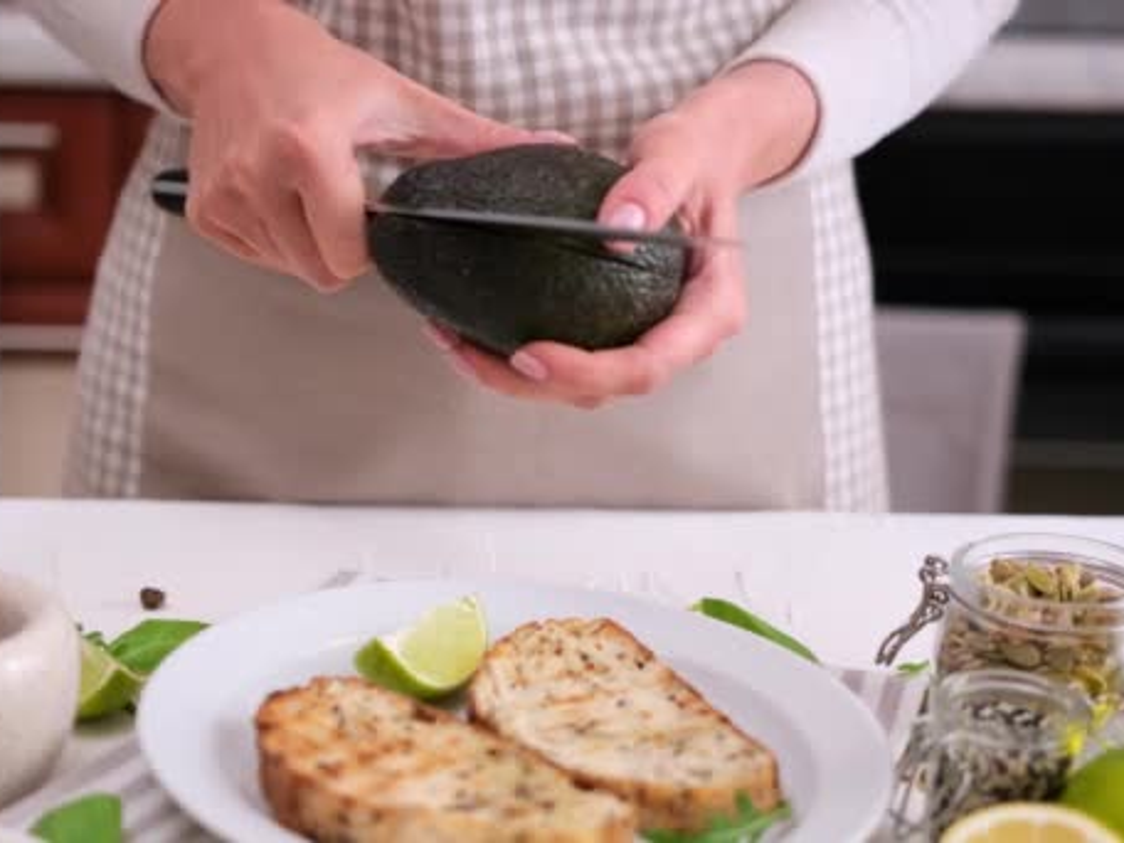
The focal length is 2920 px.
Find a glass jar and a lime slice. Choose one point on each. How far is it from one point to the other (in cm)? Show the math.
Glass jar: pixel (1053, 617), depth ≈ 97.7 cm
Lime slice: pixel (430, 651), depth ≈ 101.5 cm
Difference in the image plane ≈ 21.1 cm
Depth difference = 101.5 − 97.7 = 3.8 cm
Straight-line distance = √(difference in the image plane² + depth difference²) = √(21.1² + 3.8²) = 21.4 cm
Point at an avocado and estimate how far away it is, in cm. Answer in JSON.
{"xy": [516, 260], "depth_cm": 102.5}
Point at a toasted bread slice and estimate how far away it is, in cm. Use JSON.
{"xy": [619, 723], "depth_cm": 97.0}
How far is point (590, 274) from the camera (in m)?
1.022
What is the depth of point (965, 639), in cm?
99.1
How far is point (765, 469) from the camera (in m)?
1.322
